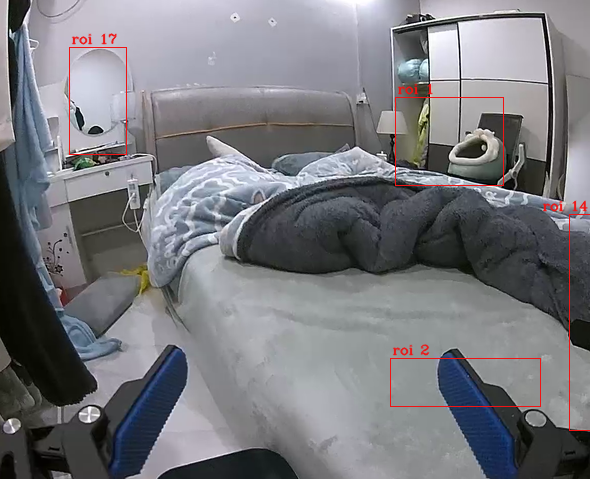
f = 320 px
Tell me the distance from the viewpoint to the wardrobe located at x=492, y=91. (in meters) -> 1.87m
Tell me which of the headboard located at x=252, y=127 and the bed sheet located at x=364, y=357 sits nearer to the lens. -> the bed sheet
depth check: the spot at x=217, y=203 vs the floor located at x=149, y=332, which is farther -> the floor located at x=149, y=332
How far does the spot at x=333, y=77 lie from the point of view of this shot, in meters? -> 2.30m
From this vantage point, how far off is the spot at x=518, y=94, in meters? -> 1.69m
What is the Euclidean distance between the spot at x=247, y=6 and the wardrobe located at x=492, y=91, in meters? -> 1.92m
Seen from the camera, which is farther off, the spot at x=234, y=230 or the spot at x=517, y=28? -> the spot at x=517, y=28
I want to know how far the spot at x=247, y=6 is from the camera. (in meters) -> 1.79m
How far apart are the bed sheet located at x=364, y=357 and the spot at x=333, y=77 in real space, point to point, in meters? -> 2.43m
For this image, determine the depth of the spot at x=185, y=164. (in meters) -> 1.69m
